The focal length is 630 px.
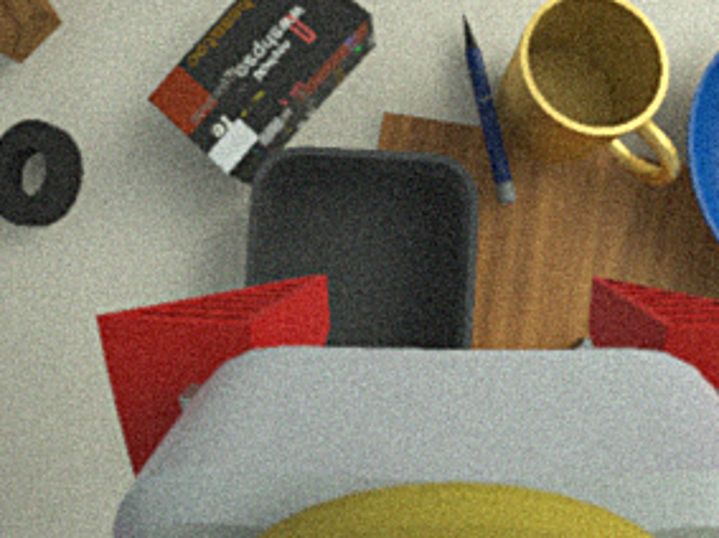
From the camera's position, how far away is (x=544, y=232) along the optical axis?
0.356 metres

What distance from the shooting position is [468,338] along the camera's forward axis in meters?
0.310

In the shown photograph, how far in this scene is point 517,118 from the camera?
0.316m

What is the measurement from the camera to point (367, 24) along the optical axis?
1.058 feet

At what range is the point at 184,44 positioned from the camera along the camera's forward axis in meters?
0.376

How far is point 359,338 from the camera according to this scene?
0.361 m

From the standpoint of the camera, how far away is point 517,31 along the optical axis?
1.181ft
